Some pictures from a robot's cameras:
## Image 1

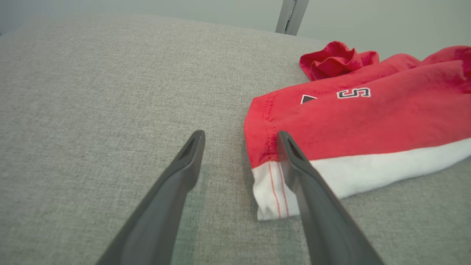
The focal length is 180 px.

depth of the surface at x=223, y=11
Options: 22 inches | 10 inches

22 inches

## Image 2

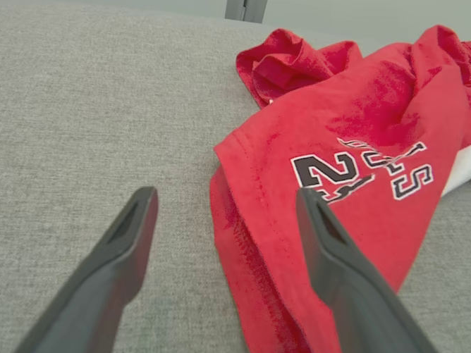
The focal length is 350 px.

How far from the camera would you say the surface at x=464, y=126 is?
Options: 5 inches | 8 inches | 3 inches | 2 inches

8 inches

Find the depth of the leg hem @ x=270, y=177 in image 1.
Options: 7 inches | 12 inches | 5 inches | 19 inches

5 inches

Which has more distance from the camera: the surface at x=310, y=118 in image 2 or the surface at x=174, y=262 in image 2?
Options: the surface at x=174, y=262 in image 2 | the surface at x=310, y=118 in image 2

the surface at x=310, y=118 in image 2

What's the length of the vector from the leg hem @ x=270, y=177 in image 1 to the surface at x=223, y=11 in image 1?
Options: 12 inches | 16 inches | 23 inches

23 inches

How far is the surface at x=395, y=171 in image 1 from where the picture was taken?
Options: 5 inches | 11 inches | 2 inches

5 inches

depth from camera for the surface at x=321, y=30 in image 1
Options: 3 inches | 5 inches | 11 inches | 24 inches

24 inches

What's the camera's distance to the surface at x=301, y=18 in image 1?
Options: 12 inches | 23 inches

23 inches

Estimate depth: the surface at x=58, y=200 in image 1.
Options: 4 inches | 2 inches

4 inches

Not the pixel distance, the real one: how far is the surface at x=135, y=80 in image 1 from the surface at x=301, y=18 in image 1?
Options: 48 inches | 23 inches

23 inches

